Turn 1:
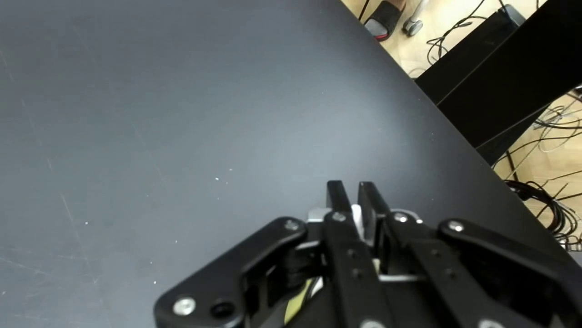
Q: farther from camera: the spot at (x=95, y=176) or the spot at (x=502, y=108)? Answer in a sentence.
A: The spot at (x=502, y=108) is the more distant one.
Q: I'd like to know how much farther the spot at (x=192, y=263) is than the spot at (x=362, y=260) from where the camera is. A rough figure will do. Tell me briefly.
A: Looks like 6 inches.
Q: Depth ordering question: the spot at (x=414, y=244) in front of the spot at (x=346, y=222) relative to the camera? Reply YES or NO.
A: YES
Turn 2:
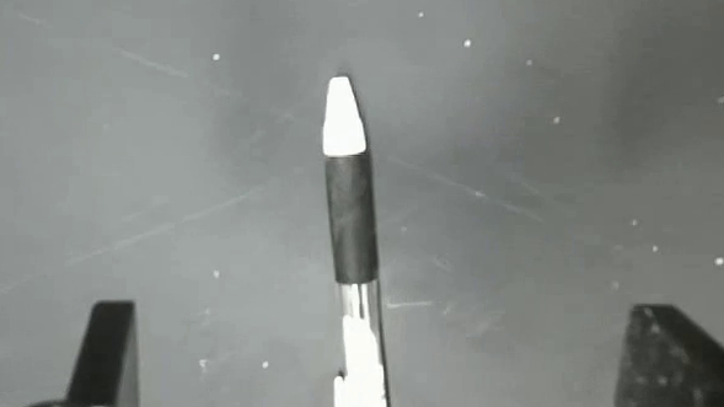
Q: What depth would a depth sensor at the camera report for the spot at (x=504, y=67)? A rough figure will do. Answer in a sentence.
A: The spot at (x=504, y=67) sits about 9 inches away.
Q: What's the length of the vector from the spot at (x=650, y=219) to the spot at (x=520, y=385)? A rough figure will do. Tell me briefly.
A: About 2 inches.
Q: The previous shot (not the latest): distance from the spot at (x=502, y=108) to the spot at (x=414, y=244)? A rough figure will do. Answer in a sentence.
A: My estimate is 15 inches.
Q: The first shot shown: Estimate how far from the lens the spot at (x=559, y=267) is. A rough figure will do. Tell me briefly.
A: Around 4 inches.
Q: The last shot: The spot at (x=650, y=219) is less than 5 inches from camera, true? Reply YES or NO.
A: NO
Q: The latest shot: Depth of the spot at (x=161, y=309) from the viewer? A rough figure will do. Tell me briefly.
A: Looks like 10 inches.
